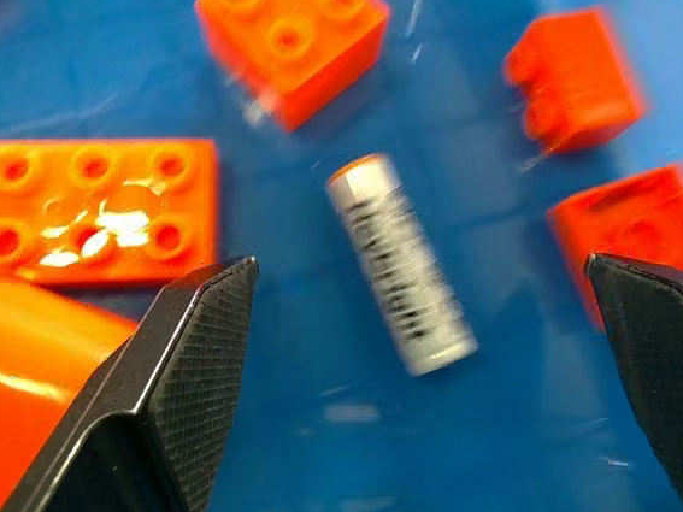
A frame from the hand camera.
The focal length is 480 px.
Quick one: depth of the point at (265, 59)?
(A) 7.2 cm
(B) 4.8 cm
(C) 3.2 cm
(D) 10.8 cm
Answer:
(D) 10.8 cm
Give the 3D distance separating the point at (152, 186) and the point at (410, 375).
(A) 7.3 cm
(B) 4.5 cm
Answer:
(A) 7.3 cm
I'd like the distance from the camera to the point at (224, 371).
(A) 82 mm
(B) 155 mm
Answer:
(A) 82 mm
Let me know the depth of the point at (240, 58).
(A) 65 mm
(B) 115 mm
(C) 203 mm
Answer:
(B) 115 mm
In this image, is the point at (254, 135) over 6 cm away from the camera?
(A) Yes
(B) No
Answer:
(A) Yes
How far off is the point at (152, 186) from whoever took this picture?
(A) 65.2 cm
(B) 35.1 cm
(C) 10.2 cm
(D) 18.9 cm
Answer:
(C) 10.2 cm
